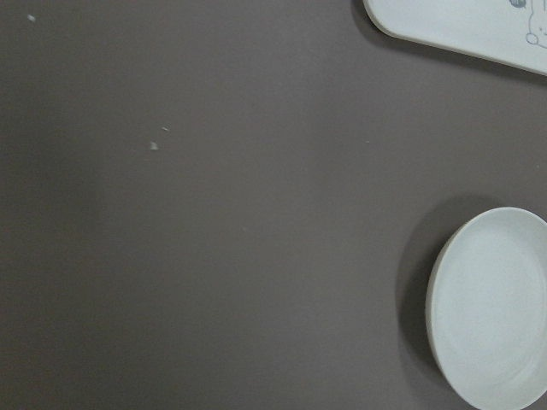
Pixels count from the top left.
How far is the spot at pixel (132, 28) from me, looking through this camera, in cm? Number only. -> 28.1
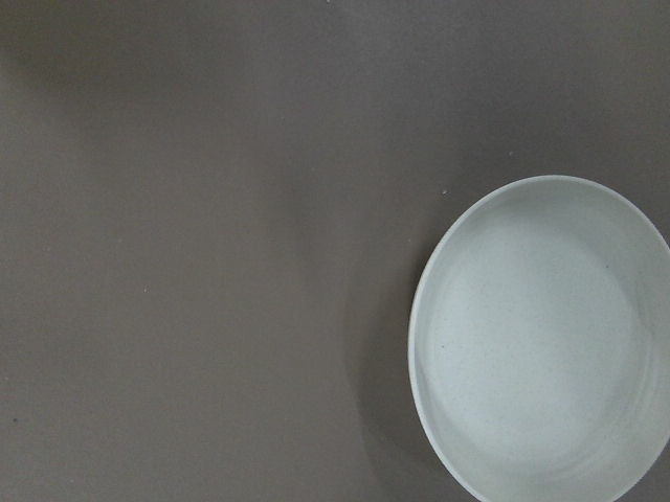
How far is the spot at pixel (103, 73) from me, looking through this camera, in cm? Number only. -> 23.6
